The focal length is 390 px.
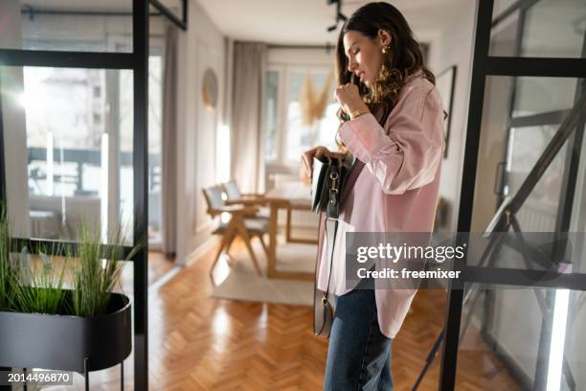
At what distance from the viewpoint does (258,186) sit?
5.33m

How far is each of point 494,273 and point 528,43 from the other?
0.74 metres

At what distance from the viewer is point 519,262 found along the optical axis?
1287 mm

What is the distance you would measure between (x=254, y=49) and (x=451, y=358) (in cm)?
465

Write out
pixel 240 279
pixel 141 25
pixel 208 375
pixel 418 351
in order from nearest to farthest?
pixel 141 25 < pixel 208 375 < pixel 418 351 < pixel 240 279

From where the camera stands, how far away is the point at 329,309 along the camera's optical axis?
3.63ft

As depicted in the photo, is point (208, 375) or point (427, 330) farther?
point (427, 330)

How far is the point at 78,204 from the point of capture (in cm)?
173

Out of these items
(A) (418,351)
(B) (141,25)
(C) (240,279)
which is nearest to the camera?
(B) (141,25)

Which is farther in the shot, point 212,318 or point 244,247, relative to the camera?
point 244,247

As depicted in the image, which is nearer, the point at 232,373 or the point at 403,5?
the point at 232,373

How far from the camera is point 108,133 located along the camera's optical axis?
1.82 metres

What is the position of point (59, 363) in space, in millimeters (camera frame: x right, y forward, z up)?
(-790, 1319, -569)

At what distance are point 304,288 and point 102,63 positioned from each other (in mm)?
2469

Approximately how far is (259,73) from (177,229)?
249cm

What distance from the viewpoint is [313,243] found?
464 centimetres

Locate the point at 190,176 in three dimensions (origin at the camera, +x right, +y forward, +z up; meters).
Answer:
(-1.01, 3.82, 0.18)

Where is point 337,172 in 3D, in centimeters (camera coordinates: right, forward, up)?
(12, 107, 6)

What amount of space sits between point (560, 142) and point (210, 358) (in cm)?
193

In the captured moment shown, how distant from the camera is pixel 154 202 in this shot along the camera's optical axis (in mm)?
4430

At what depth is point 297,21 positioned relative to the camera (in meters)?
4.15

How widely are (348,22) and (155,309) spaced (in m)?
2.44

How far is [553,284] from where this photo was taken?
1.27 metres
